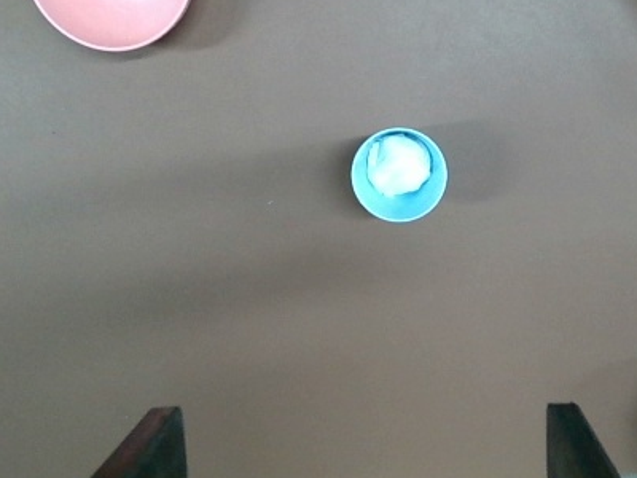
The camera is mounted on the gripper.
Would you say the pale cup at 400,176 is less than 80cm from the gripper's fingertips?
(A) No (B) Yes
=> (B)
